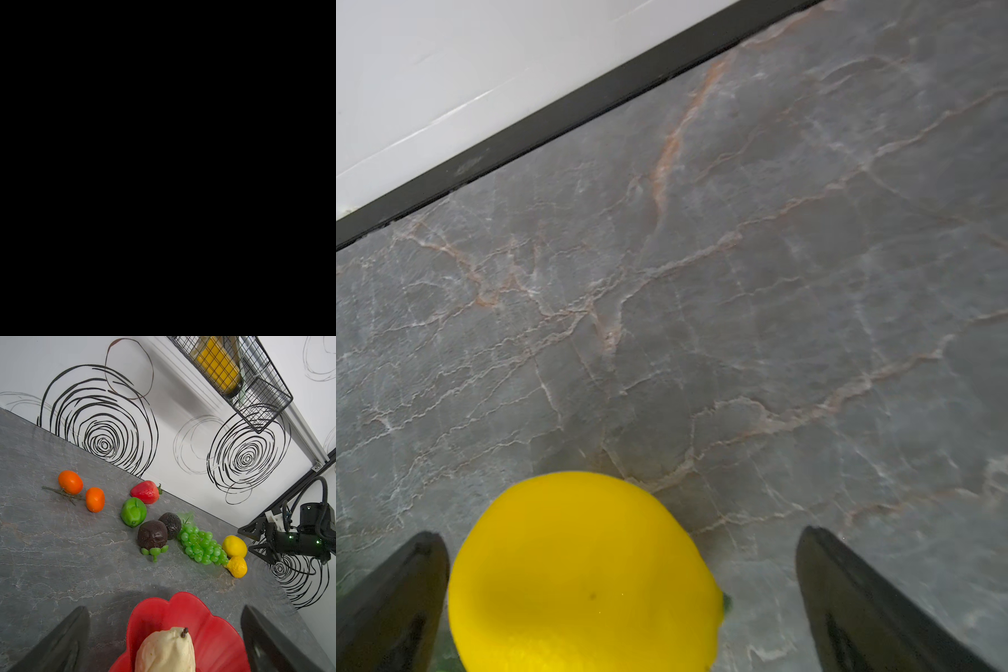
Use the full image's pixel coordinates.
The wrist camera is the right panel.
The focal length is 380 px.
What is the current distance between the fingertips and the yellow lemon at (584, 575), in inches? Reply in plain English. Measured from the fingertips, the yellow lemon at (584, 575) is 0.5 in away.
